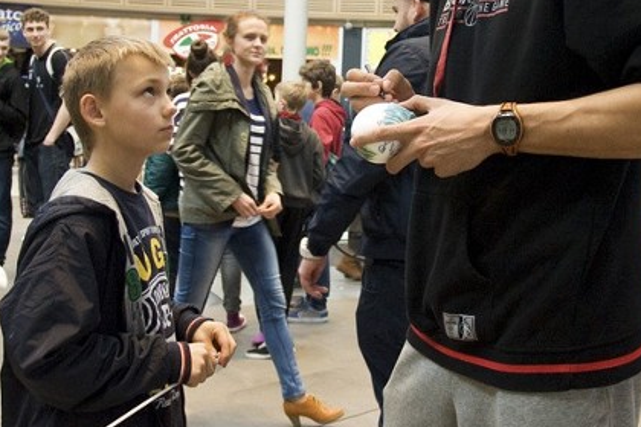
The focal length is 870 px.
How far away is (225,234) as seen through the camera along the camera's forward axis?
14.0ft

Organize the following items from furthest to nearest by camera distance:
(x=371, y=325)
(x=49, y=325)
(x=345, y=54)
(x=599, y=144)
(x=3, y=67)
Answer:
(x=345, y=54) > (x=3, y=67) > (x=371, y=325) > (x=49, y=325) > (x=599, y=144)

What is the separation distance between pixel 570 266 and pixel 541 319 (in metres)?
0.09

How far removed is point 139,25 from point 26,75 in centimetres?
1492

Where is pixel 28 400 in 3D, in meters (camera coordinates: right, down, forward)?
(-0.59, 0.38, 1.86)

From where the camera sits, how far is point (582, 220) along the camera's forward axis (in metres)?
1.22

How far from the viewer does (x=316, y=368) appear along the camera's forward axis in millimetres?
4899

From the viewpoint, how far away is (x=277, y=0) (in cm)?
2014

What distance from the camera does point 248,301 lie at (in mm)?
6459

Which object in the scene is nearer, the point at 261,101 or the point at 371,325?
the point at 371,325

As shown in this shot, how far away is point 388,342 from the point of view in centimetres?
275

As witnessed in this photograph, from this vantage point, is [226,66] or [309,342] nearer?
[226,66]

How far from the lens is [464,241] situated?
1320mm

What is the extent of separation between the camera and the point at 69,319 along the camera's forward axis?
66.8 inches

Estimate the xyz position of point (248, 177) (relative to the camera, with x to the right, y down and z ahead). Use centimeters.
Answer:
(-35, -18, 432)

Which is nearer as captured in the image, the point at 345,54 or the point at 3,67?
the point at 3,67

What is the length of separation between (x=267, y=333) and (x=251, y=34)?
1403 millimetres

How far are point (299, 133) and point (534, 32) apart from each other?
12.5ft

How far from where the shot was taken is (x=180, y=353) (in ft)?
6.02

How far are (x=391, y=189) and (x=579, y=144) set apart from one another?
1569mm

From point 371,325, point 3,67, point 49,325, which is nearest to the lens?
point 49,325

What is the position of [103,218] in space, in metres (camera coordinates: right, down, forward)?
(-0.44, 0.01, 1.82)

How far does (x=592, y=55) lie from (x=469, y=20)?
0.94ft
